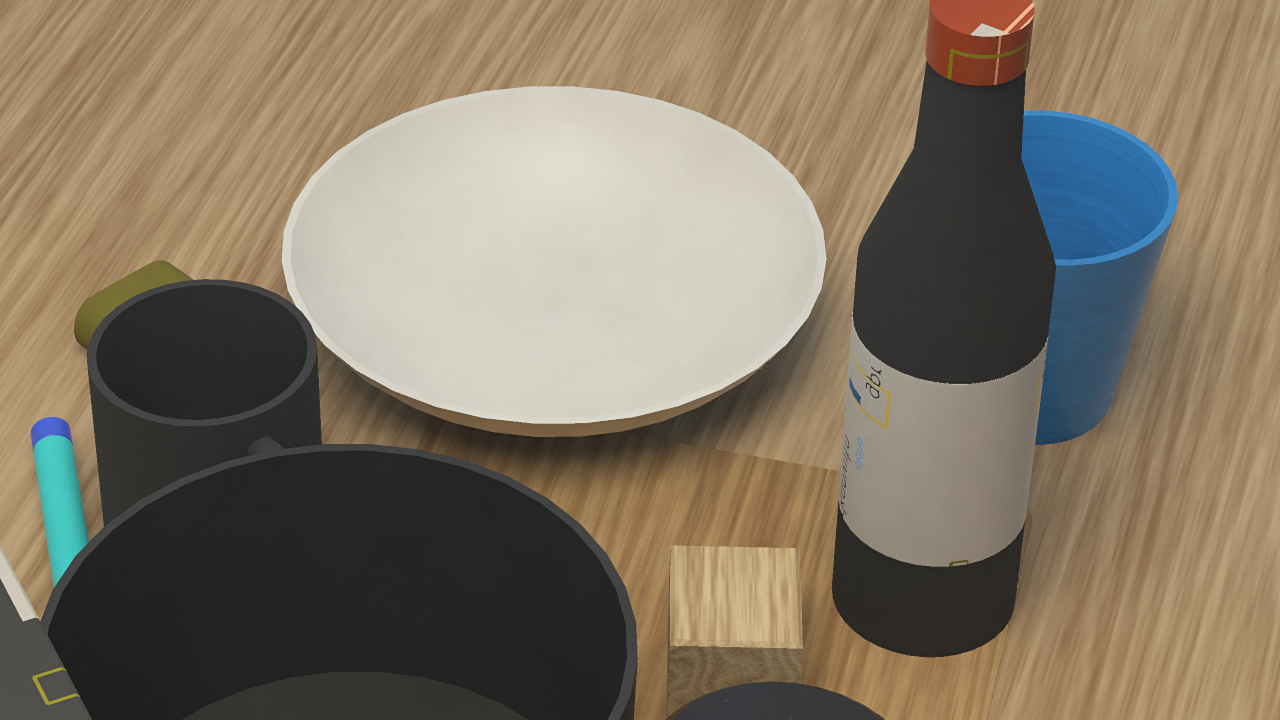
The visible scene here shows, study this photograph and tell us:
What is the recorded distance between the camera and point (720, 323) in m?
1.26

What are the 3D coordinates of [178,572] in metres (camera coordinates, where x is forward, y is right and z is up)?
(1.074, -0.139, -0.064)

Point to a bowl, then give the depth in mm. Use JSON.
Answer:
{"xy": [554, 259], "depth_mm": 1289}

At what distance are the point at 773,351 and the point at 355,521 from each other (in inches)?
7.05

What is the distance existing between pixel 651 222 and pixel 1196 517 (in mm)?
232

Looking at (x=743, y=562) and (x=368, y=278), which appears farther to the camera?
(x=368, y=278)

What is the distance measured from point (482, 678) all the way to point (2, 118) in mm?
363

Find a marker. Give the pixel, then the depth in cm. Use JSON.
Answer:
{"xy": [59, 493], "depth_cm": 117.5}

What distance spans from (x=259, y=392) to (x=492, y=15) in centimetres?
28.3

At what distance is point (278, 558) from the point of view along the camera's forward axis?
3.584 ft

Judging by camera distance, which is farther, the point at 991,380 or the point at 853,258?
the point at 853,258

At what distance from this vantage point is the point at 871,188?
1.33 metres

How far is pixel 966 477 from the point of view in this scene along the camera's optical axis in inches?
43.06

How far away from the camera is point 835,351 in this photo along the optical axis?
4.136 ft

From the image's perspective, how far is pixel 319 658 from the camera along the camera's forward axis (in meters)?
1.12

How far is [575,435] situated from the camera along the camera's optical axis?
3.884 feet

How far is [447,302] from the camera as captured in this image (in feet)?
4.16

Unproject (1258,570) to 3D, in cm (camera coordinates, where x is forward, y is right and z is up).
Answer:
(117.9, 20.4, -7.0)
